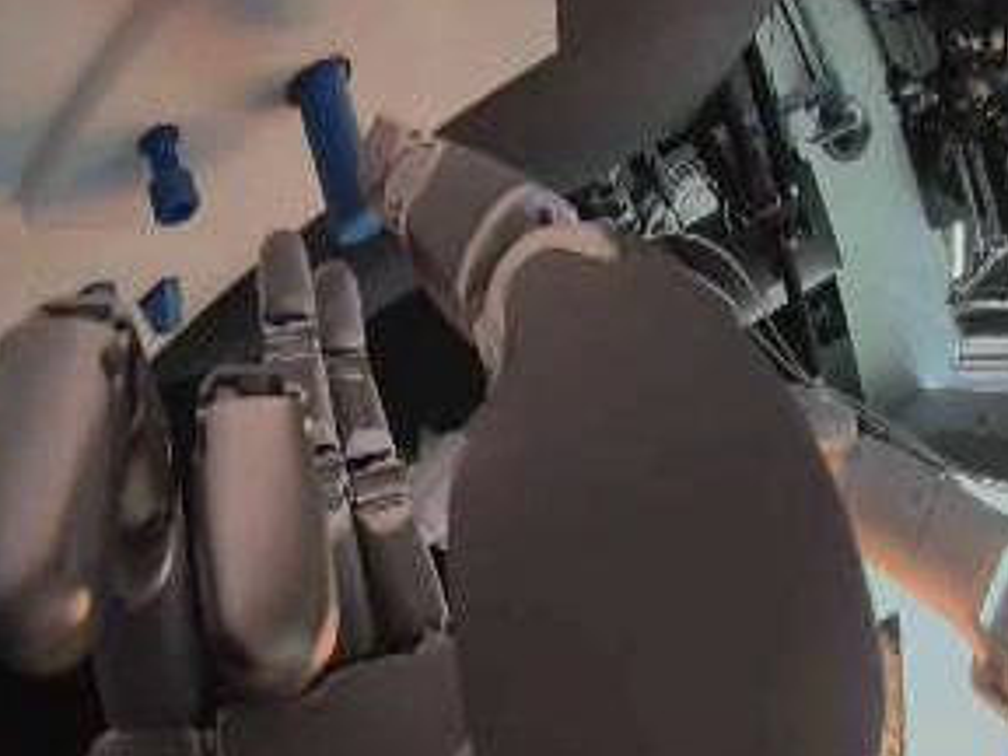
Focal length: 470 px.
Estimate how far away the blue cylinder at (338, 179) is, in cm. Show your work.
Actual size ≈ 4.7 cm
Opposite edges: (317, 64), (351, 243)
Size in pixels = √((351 - 317)² + (243 - 64)²) = 182 px
Distance = focal length · actual size / size in pixels = 470 · 4.7 / 182 = 12.1 cm
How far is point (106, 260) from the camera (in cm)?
15.1
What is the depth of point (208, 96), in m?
0.113
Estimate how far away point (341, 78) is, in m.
0.130
